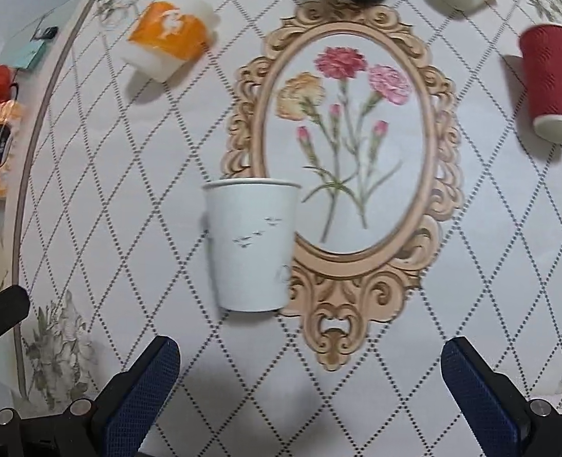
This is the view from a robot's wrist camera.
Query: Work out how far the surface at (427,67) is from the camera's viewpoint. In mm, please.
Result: roughly 259 millimeters
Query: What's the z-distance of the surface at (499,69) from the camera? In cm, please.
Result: roughly 24.7 centimeters
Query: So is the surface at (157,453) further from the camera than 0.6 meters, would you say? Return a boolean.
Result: false
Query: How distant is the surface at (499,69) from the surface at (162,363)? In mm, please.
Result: roughly 378 millimeters
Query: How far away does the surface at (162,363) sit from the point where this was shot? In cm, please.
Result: roughly 9.7 centimeters
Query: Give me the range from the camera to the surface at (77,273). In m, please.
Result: roughly 0.290 meters
